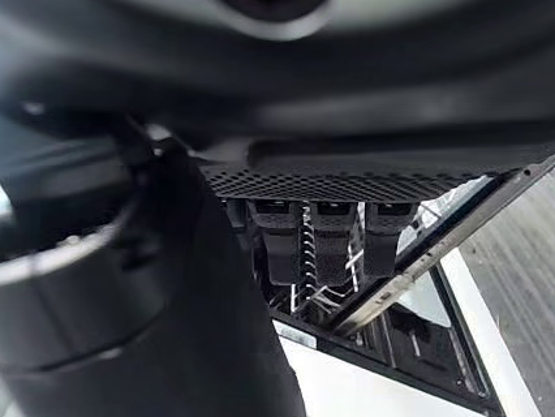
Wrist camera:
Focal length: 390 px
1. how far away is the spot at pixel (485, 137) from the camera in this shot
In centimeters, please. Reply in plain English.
The spot at pixel (485, 137) appears at a camera distance of 5.9 centimeters.
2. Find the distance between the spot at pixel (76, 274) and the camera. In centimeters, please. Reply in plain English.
Looking through the camera, the spot at pixel (76, 274) is about 5.1 centimeters away.
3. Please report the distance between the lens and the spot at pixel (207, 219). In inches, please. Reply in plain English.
In this image, the depth of the spot at pixel (207, 219) is roughly 2.5 inches.
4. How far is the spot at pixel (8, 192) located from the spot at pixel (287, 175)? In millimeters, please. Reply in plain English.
Between the spot at pixel (8, 192) and the spot at pixel (287, 175), the distance is 46 millimeters.
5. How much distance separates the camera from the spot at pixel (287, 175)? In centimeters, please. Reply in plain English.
The range from the camera to the spot at pixel (287, 175) is 8.4 centimeters.
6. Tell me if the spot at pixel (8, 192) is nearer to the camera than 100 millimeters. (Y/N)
Y.
